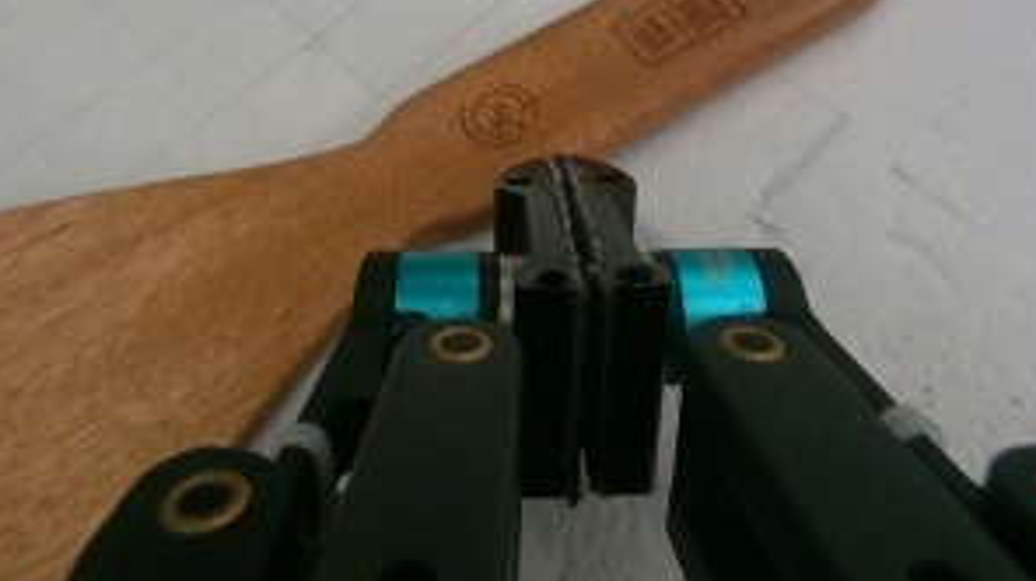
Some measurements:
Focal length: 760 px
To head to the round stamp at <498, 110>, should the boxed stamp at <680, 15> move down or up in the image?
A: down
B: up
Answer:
A
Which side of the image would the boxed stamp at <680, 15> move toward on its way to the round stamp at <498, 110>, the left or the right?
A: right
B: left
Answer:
B
